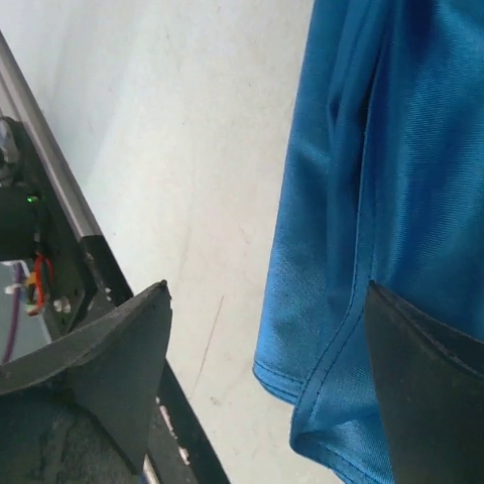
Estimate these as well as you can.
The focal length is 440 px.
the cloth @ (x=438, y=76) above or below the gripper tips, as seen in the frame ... above
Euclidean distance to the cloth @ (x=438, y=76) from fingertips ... 8.5 centimetres
